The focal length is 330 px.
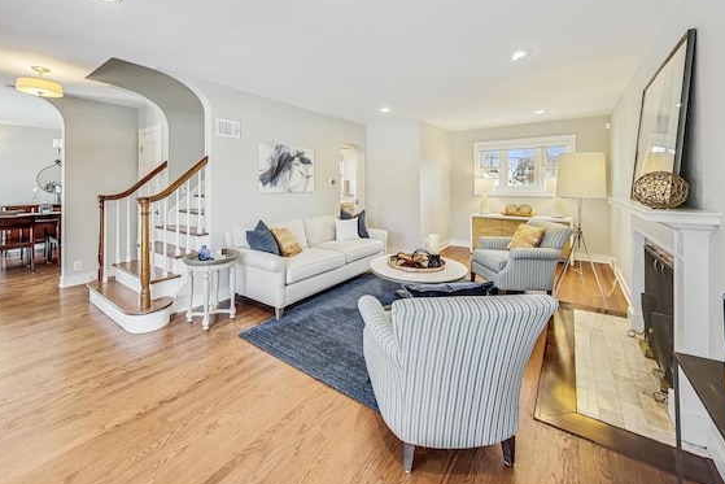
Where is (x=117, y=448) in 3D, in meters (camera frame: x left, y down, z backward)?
(1.26, 1.06, -1.67)

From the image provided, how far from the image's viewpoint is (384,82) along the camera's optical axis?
3725mm

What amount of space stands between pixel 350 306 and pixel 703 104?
3.02 meters

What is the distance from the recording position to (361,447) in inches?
69.2

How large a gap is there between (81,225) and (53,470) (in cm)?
398

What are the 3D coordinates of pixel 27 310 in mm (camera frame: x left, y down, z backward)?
(3577, 727, -3350)

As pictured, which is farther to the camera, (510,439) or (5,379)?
(5,379)

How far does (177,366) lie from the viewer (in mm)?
2438

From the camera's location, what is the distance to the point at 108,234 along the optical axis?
454cm

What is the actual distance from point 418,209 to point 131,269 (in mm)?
4415

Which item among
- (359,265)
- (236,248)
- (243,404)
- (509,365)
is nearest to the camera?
(509,365)

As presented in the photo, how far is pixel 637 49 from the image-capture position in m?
3.00

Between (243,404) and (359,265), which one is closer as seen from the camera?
(243,404)

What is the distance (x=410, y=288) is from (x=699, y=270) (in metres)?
1.42

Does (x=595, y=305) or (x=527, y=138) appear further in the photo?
(x=527, y=138)

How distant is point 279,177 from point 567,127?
17.0 ft

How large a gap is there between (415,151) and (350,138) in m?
1.18

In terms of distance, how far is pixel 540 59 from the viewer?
3117 mm

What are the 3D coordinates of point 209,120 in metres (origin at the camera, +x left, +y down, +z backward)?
(1.73, -1.38, -3.56)

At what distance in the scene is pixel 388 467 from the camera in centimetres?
164

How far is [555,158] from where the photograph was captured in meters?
6.23

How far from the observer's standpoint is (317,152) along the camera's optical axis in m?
5.12

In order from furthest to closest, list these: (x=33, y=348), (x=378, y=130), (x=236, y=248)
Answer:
1. (x=378, y=130)
2. (x=236, y=248)
3. (x=33, y=348)
